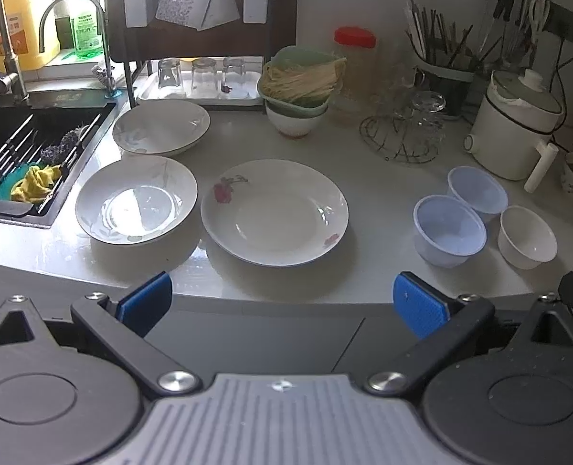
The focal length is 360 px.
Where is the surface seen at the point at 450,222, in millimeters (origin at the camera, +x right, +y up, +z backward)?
(259, 11, -529)

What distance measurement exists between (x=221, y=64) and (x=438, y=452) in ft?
2.549

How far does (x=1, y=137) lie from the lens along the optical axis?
2.364ft

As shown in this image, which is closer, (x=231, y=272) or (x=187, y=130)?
(x=231, y=272)

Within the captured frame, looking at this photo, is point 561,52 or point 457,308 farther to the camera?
point 561,52

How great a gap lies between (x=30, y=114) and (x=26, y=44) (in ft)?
0.675

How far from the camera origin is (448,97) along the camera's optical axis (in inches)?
29.09

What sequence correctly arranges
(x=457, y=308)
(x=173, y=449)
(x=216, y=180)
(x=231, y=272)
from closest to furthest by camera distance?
(x=173, y=449)
(x=457, y=308)
(x=231, y=272)
(x=216, y=180)

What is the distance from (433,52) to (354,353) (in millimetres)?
641

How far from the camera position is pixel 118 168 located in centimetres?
52.5

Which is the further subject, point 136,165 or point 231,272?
point 136,165

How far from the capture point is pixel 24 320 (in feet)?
0.250

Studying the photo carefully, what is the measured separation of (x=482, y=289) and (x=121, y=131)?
67.0 cm

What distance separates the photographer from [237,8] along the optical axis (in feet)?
1.849

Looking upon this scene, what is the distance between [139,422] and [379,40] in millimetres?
847

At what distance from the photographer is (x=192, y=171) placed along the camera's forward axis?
1.901 ft

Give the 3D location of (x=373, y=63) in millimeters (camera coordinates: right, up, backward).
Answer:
(184, 349, -674)

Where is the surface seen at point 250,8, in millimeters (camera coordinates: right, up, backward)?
(-65, 403, -557)

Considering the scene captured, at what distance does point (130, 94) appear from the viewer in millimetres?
652

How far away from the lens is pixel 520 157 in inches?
23.56

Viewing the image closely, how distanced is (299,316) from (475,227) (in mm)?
296

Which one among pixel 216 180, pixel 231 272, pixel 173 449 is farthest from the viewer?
pixel 216 180

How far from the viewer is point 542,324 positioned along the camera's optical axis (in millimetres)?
83
